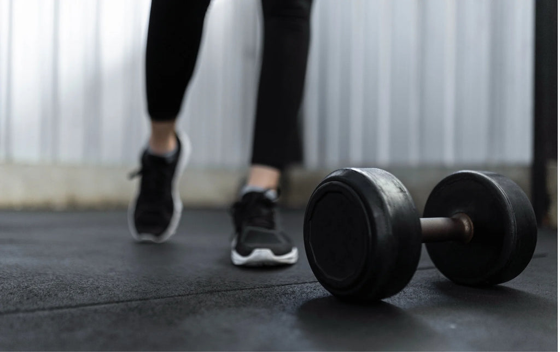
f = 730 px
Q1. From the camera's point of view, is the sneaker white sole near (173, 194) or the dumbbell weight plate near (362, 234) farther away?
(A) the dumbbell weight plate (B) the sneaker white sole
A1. B

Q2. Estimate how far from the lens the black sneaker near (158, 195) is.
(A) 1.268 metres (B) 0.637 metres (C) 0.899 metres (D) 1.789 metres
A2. A

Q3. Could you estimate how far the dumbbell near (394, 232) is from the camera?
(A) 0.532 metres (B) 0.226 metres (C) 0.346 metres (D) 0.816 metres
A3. D

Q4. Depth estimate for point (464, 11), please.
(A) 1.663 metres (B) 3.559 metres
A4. A

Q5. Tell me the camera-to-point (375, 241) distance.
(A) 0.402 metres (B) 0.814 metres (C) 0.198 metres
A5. B

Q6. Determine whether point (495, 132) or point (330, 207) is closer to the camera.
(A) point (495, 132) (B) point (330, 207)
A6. B

